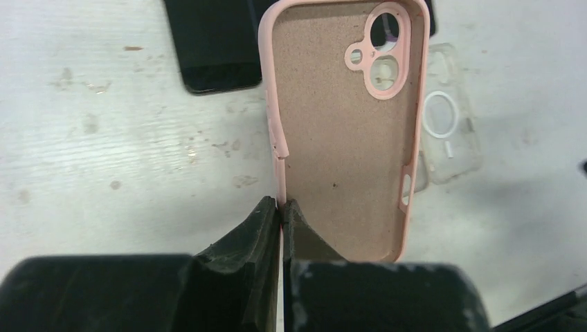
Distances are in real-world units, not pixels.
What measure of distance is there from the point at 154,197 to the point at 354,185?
167mm

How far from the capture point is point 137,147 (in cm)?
23.7

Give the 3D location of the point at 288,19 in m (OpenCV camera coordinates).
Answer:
(-0.001, -0.059, 0.116)

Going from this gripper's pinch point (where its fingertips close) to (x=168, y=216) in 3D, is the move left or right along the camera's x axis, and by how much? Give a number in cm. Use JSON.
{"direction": "left", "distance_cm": 9.5}

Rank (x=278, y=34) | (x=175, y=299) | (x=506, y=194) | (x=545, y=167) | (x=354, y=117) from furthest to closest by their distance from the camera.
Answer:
1. (x=545, y=167)
2. (x=506, y=194)
3. (x=354, y=117)
4. (x=278, y=34)
5. (x=175, y=299)

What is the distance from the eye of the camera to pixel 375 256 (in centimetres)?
18.0

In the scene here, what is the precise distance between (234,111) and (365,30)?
0.161 metres

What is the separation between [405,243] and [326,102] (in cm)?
9.9

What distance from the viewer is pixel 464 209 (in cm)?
35.2

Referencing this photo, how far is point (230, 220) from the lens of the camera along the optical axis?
26.0 centimetres

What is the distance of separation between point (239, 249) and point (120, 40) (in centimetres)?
23.1

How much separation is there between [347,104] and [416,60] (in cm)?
3.7

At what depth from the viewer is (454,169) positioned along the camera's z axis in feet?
1.141

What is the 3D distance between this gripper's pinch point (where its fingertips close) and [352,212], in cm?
4.1

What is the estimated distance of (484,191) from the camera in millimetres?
364

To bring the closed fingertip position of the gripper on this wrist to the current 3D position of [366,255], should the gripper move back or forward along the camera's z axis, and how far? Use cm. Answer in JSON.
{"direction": "forward", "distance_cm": 2.9}

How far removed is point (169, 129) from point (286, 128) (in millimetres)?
150

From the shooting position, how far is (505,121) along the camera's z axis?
15.00 inches

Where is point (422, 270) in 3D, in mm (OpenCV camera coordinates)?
(15, 11, 33)

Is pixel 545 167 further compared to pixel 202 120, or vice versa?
pixel 545 167

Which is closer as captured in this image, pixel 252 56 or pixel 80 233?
pixel 80 233

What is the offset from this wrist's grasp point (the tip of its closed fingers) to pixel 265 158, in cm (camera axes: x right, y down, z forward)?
(-1.9, -2.7, 12.3)

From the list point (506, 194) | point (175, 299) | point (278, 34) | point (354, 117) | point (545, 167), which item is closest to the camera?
point (175, 299)

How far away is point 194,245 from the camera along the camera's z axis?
0.817ft

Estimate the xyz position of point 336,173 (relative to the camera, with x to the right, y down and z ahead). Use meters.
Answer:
(0.022, 0.002, 0.150)

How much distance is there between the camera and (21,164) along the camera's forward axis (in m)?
0.212

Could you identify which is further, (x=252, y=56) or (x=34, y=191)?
(x=252, y=56)
